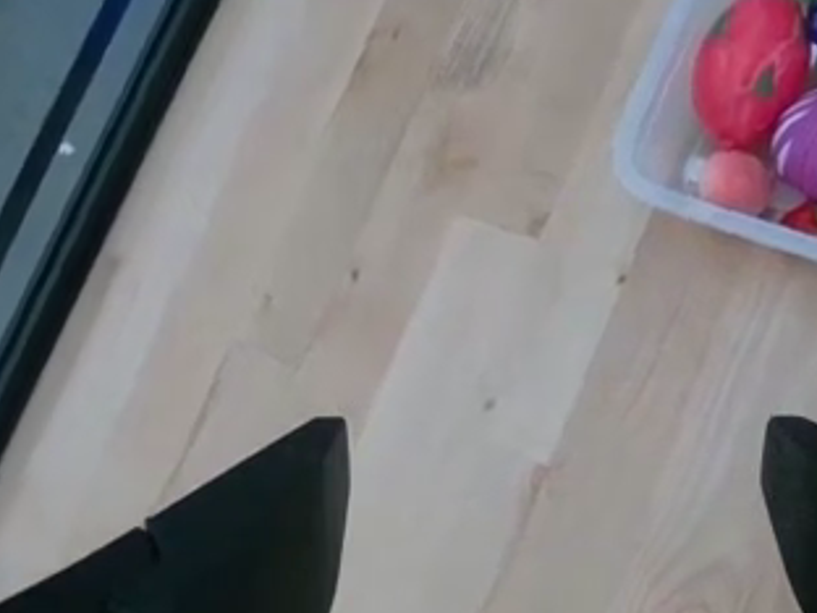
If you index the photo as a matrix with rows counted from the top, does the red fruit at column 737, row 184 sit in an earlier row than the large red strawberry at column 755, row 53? No
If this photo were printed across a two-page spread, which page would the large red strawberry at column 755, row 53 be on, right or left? Right
